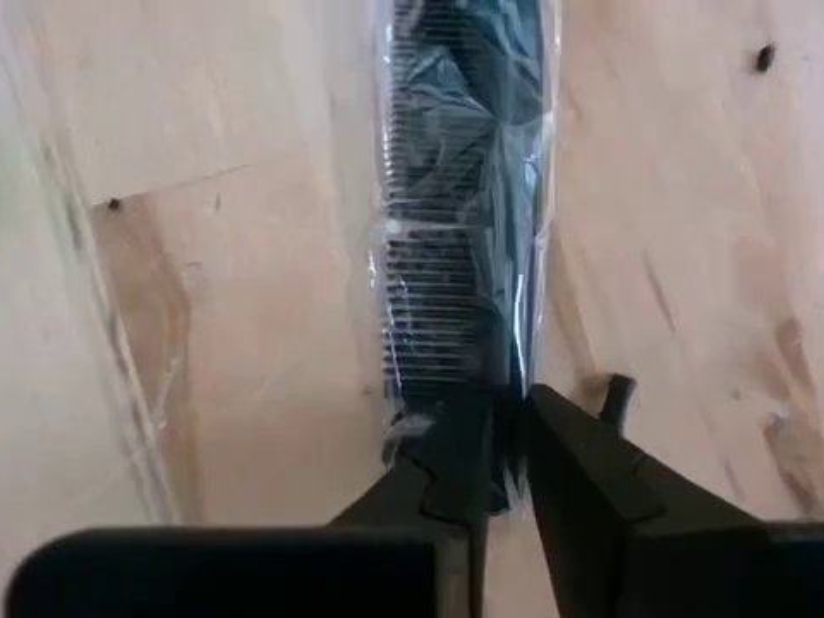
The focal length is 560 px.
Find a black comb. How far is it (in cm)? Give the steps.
Position in the image: (462, 131)
Edge pixels: (385, 229), (538, 229)
Size in pixels = 538 - 385 = 153 px
True size ≈ 2.2 cm
Depth = focal length * true size / size in pixels = 560 * 2.2 / 153 = 8.1 cm
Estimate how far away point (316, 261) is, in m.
0.08
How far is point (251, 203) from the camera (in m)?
0.08
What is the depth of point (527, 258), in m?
0.08
